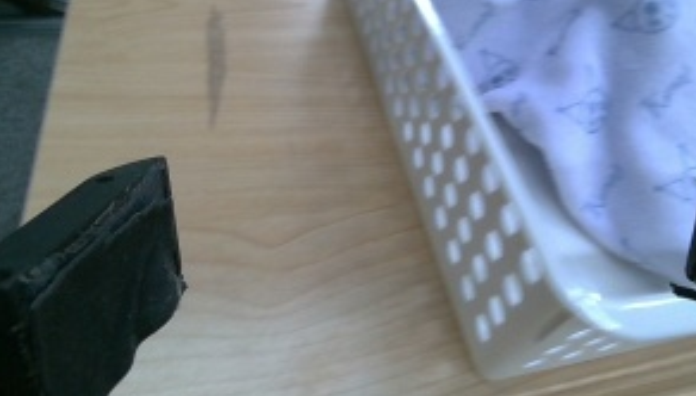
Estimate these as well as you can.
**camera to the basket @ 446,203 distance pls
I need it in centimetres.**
19.0 cm.

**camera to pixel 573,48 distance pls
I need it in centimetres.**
23.0 cm.

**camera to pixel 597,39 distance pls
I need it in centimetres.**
22.7 cm.

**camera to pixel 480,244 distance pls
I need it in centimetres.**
16.6 cm.

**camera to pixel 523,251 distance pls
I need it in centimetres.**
13.7 cm.

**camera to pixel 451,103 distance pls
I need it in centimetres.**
16.7 cm.

